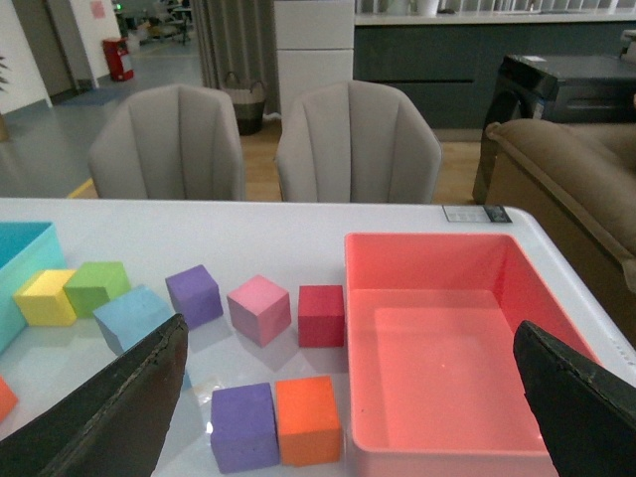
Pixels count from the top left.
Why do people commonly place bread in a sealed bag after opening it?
People commonly seal bread in a bag to prevent it from drying out.
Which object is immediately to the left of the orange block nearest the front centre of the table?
A purple block is immediately to the left of that orange block.
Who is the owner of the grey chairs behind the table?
The owner of the grey chairs cannot be determined from the photo.
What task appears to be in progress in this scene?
The robot or gripper appears to be picking up or sorting coloured blocks, possibly into a bin.
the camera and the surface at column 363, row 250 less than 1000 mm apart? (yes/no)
Yes.
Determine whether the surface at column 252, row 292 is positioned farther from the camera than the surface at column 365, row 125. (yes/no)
No.
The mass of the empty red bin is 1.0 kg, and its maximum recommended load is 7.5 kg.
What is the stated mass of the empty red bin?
The stated mass of the empty red bin is 1.0 kg.
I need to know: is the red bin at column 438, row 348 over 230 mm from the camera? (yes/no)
Yes.
